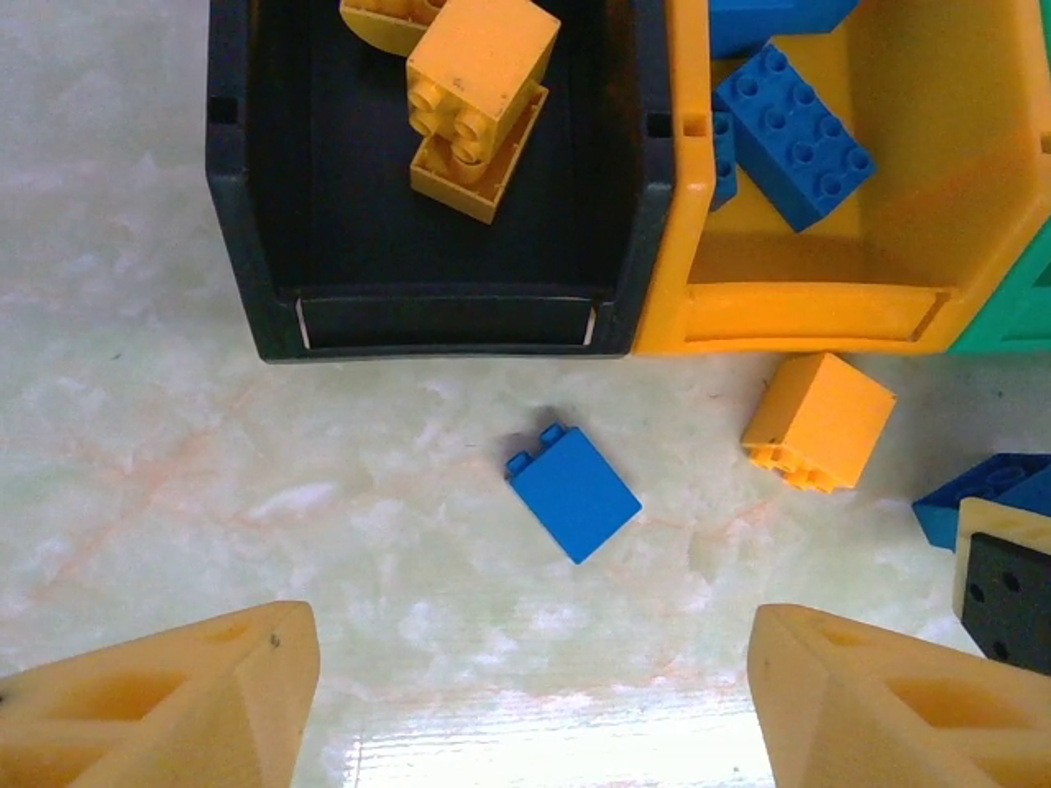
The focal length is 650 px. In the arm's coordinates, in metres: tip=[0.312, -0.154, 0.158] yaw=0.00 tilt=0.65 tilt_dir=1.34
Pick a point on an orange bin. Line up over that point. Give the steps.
Orange bin: pixel (940, 86)
Where the gripper would land: (468, 520)
Error right in the image ~ 0.158 m
Error up in the image ~ 0.153 m
Image right, in the arm's axes = (cos(yaw), sin(yaw)) = (cos(0.00), sin(0.00)) = (1.000, 0.000)
Image up, in the arm's axes = (-sin(yaw), cos(yaw)) = (0.000, 1.000)
Move = error right * image right + error up * image up = 0.158 * (1.000, 0.000) + 0.153 * (0.000, 1.000) = (0.158, 0.153) m
Target = tip + move = (0.312, -0.154) + (0.158, 0.153) = (0.470, -0.001) m
Distance to move = sqrt(0.158**2 + 0.153**2) = 0.220 m
Lined up already (within 0.02 m)? 0.220 >= 0.02, so no
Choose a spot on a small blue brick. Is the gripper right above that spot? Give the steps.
Small blue brick: pixel (570, 488)
Where the gripper would land: (468, 520)
Error right in the image ~ 0.035 m
Error up in the image ~ 0.012 m
Image right, in the arm's axes = (cos(yaw), sin(yaw)) = (cos(0.00), sin(0.00)) = (1.000, 0.000)
Image up, in the arm's axes = (-sin(yaw), cos(yaw)) = (0.000, 1.000)
Move = error right * image right + error up * image up = 0.035 * (1.000, 0.000) + 0.012 * (0.000, 1.000) = (0.035, 0.012) m
Target = tip + move = (0.312, -0.154) + (0.035, 0.012) = (0.347, -0.142) m
Distance to move = sqrt(0.035**2 + 0.012**2) = 0.037 m
Lined up (within 0.02 m)? 0.037 >= 0.02, so no
